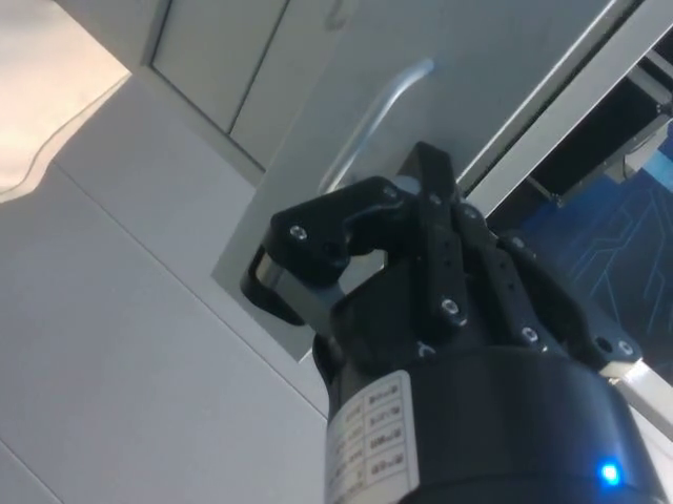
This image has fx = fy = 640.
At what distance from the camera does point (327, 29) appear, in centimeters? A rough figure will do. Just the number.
37
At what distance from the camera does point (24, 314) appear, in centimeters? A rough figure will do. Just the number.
115
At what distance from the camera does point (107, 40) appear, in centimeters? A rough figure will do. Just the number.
47
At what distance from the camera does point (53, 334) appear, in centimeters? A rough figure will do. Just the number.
114
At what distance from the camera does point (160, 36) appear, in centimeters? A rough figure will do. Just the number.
45
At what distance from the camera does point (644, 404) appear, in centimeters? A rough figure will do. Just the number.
165
